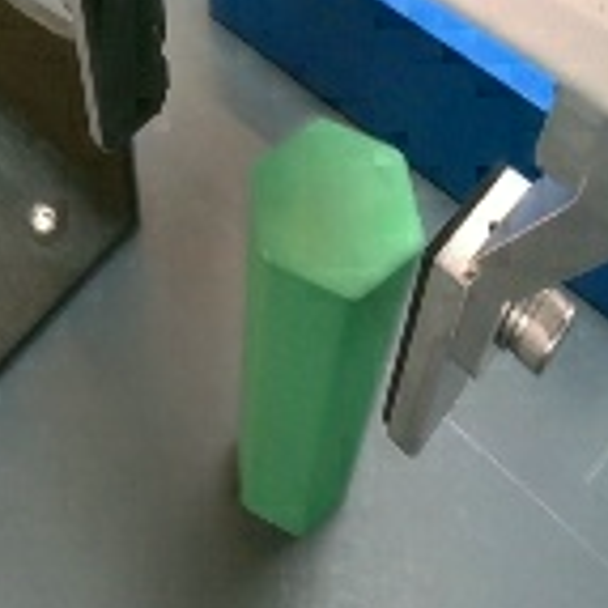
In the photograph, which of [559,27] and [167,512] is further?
[167,512]

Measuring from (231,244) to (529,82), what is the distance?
0.120m

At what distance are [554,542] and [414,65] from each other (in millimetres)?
145

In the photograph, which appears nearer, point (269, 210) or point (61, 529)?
point (269, 210)

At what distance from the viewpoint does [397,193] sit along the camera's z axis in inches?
6.13

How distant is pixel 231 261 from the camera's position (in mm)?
269

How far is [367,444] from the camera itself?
0.239m

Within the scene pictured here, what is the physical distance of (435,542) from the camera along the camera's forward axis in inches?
8.90

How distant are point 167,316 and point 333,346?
0.381 ft

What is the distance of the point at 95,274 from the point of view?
0.849 feet

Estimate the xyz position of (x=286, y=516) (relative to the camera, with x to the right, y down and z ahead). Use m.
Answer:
(-0.006, 0.052, 0.214)

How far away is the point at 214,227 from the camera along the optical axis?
0.276m

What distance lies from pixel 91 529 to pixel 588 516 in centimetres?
17.0

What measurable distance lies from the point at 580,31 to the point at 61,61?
21.0cm

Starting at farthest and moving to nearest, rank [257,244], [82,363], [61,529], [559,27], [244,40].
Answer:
[244,40] → [82,363] → [61,529] → [257,244] → [559,27]

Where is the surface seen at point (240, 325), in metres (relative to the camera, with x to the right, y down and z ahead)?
(-0.025, 0.006, 0.256)

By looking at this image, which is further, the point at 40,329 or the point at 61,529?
the point at 40,329

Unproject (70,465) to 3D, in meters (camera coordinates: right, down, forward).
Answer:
(-0.082, 0.042, 0.222)

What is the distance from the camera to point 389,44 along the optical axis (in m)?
0.280

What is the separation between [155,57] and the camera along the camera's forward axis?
152 millimetres

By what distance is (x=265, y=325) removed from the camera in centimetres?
15.7

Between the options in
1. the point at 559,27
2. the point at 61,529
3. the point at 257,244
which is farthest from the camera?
the point at 61,529

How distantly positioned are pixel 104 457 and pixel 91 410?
15 mm
